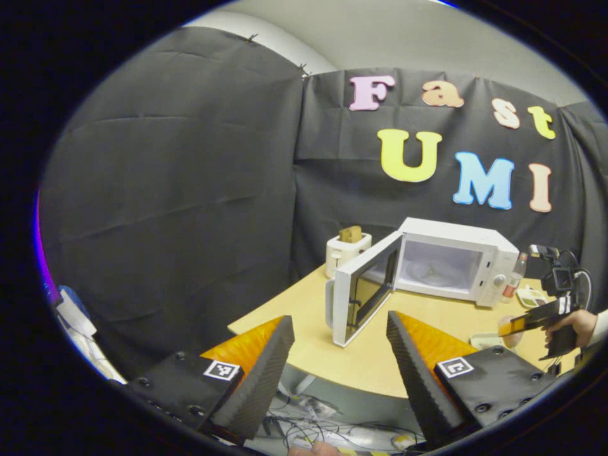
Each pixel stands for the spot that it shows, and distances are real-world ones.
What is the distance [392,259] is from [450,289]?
265 millimetres

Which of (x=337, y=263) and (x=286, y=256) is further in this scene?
(x=286, y=256)

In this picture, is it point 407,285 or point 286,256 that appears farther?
point 286,256

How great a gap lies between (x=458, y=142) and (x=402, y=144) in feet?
1.12

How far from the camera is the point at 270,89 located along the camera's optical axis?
997 millimetres

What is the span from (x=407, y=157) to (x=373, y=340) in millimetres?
1037

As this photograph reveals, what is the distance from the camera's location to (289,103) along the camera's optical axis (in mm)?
1144

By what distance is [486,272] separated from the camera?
447 mm

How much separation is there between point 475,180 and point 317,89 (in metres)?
1.31

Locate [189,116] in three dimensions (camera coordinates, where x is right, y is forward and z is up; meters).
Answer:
(-0.554, 0.675, 0.562)

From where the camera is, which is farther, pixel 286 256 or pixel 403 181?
pixel 286 256

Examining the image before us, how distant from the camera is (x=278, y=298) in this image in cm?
67.4

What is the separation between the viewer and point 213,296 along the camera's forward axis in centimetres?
88.8

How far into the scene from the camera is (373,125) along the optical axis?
1.02 metres

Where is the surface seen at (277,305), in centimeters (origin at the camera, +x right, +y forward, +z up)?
(-9.9, 63.3, -29.3)

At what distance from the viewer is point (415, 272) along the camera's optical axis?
0.69 meters

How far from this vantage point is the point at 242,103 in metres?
0.88
